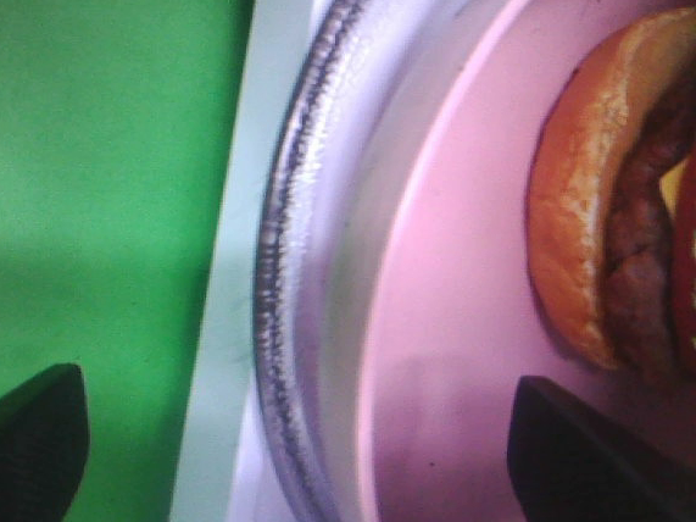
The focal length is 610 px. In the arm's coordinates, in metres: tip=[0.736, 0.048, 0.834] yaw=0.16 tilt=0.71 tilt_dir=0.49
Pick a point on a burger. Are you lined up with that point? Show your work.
Burger: at (611, 222)
Going straight down, the gripper lands at: (276, 399)
Offset right in the picture: about 0.081 m
Offset up in the picture: about 0.036 m
Picture right, in the arm's axes = (cos(yaw), sin(yaw)) = (cos(0.16), sin(0.16)) = (0.987, 0.159)
Picture up, in the arm's axes = (-sin(yaw), cos(yaw)) = (-0.159, 0.987)
Move = offset right * picture right + offset up * picture up = 0.081 * (0.987, 0.159) + 0.036 * (-0.159, 0.987) = (0.074, 0.048) m
Goal = tip + move = (0.736, 0.048) + (0.074, 0.048) = (0.810, 0.096) m
Length of the move = sqrt(0.074^2 + 0.048^2) = 0.088 m
Lined up (within 0.02 m)? 0.088 >= 0.02, so no
